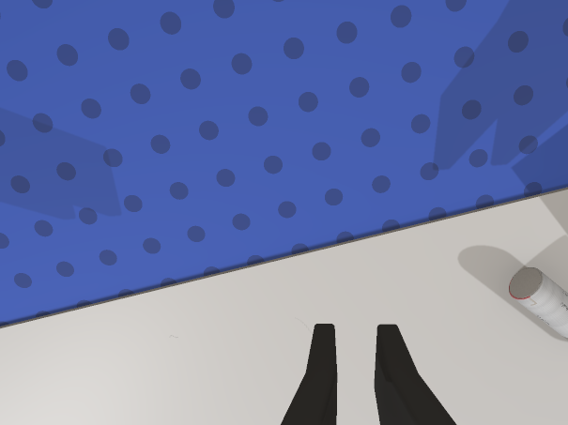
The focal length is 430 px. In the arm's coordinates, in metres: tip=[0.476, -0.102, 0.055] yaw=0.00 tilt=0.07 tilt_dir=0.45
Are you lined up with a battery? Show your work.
Battery: pixel (558, 310)
Spot straight below the gripper: (338, 274)
Gap right in the image ≈ 0.080 m
Gap up in the image ≈ -0.009 m
Image right, in the arm's axes = (cos(yaw), sin(yaw)) = (cos(0.00), sin(0.00)) = (1.000, 0.000)
Image up, in the arm's axes = (-sin(yaw), cos(yaw)) = (0.000, 1.000)
Move = gap right * image right + gap up * image up = 0.080 * (1.000, 0.000) + (-0.009) * (0.000, 1.000) = (0.080, -0.009) m
Goal = tip + move = (0.476, -0.102) + (0.080, -0.009) = (0.556, -0.111) m
Length of the move = sqrt(0.080^2 + (-0.009)^2) = 0.081 m
Lined up (within 0.02 m)? 0.081 >= 0.02, so no
